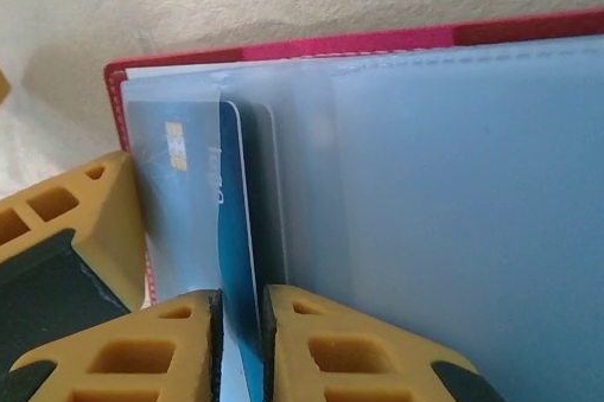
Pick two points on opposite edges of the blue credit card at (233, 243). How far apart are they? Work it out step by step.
Physical size ≈ 6.6 cm
Opposite edges: (220, 102), (249, 399)
Size in pixels = √((249 - 220)² + (399 - 102)²) = 298 px
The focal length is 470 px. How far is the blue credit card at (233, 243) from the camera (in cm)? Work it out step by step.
Depth = focal length · physical size / size in pixels = 470 · 6.6 / 298 = 10.4 cm
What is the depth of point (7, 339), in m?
0.09
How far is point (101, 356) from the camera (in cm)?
6.8
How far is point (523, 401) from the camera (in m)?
0.07
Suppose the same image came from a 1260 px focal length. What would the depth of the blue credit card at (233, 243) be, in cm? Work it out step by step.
Depth = focal length · physical size / size in pixels = 1260 · 6.6 / 298 = 27.9 cm
